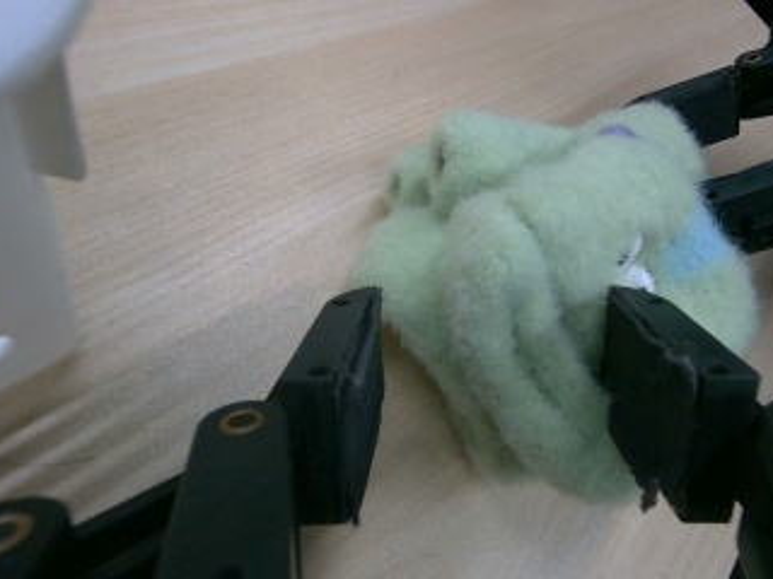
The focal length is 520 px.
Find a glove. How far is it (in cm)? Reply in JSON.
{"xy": [544, 290], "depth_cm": 10.0}
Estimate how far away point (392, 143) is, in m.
0.15
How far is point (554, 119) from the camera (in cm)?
19.3
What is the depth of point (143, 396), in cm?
9.6
